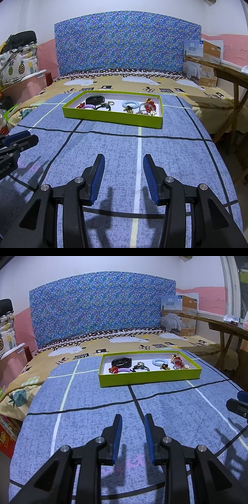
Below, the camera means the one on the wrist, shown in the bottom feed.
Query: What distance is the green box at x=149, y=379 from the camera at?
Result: 27.3 centimetres
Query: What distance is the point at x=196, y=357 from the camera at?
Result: 42.2 centimetres
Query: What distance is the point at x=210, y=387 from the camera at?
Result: 24.5 centimetres
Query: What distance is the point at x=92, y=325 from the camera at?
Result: 126.4 centimetres
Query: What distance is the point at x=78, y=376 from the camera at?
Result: 33.2 centimetres
